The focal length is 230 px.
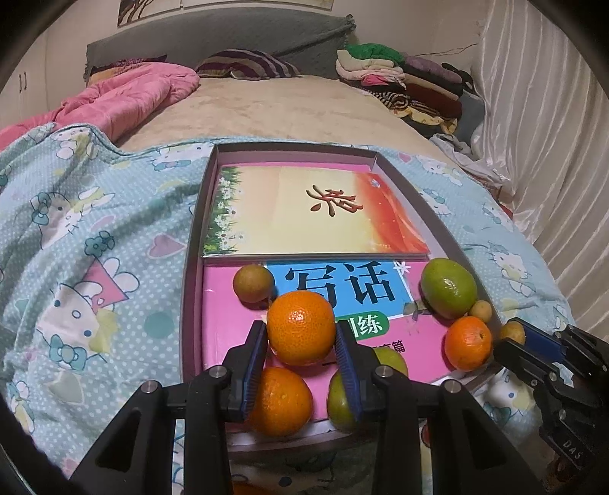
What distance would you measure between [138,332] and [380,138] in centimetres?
54.1

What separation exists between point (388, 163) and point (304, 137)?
17.3cm

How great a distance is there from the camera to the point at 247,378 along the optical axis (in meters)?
0.077

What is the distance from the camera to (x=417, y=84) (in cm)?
106.3

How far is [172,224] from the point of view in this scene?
0.185 m

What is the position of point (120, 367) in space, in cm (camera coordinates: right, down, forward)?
(-11.9, 6.6, 10.7)

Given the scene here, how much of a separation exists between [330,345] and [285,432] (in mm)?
50

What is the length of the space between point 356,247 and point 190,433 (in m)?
0.175

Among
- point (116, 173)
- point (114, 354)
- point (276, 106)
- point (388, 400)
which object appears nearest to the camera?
point (388, 400)

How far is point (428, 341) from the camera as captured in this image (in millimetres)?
155

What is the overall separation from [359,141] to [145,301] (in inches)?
17.43

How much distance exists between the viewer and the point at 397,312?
16.8 cm

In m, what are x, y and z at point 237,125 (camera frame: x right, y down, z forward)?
(-0.125, -0.269, 0.376)

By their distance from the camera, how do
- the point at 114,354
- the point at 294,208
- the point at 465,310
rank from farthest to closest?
the point at 294,208 → the point at 465,310 → the point at 114,354

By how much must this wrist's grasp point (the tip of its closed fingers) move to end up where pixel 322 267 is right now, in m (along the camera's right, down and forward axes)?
(0.016, -0.034, 0.054)

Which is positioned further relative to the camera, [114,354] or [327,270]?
[327,270]

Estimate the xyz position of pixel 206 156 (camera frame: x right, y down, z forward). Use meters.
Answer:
(-0.132, -0.151, 0.277)

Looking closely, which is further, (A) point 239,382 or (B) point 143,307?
(B) point 143,307

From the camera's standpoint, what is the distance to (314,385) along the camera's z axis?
12.7 cm

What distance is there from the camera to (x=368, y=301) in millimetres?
171

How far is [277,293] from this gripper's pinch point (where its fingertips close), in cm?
4.1

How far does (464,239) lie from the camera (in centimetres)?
24.3

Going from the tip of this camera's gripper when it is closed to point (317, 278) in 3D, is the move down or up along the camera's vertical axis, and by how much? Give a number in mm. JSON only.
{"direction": "up", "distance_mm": 25}

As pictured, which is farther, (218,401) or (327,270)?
(327,270)

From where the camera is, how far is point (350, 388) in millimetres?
79

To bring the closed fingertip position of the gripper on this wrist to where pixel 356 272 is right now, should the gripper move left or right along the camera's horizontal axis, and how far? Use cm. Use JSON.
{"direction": "right", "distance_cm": 4.3}

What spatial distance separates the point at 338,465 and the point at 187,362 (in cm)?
10.2
